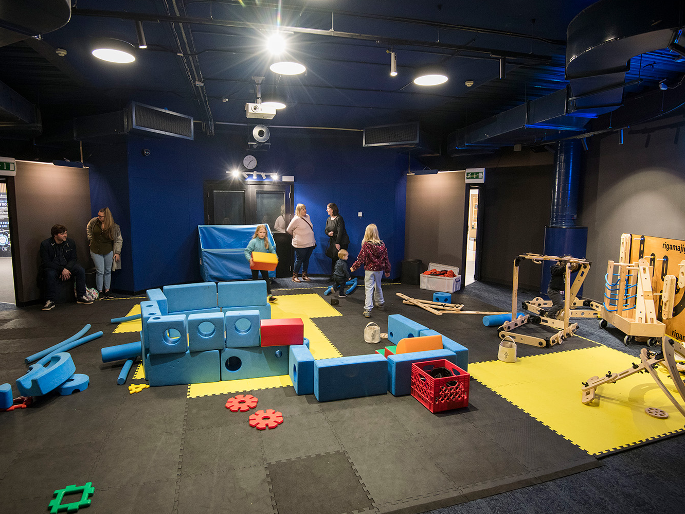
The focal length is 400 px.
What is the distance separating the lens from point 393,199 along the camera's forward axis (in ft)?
35.3

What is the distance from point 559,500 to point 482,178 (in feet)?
25.8

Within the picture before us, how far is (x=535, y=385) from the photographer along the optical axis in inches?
190

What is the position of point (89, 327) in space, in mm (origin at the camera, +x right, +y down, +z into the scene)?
(-4108, 1146, 6250)

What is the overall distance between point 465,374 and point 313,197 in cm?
754

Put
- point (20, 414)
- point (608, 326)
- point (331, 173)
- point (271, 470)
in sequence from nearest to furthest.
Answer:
1. point (271, 470)
2. point (20, 414)
3. point (608, 326)
4. point (331, 173)

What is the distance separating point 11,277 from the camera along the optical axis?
1078cm

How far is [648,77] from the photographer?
672 cm

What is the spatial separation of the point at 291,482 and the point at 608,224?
26.5ft

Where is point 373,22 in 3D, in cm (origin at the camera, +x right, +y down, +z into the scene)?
(36, -285, 487)

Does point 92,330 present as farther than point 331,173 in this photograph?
No

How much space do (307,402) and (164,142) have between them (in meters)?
7.57

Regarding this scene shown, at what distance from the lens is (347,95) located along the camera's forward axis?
761 centimetres

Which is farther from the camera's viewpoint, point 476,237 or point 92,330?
point 476,237

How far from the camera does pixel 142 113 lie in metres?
7.47

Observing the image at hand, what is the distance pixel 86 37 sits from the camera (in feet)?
15.9

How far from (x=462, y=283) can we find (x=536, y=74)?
4998mm

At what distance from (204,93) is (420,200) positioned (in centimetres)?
608

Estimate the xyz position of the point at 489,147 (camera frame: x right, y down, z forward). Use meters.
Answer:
(3.49, -2.61, 9.65)

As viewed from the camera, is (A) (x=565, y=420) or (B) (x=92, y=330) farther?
(B) (x=92, y=330)

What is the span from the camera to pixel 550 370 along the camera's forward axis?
17.3 ft

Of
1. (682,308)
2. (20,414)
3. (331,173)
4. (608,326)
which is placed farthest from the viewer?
(331,173)

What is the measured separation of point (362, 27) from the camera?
16.3ft
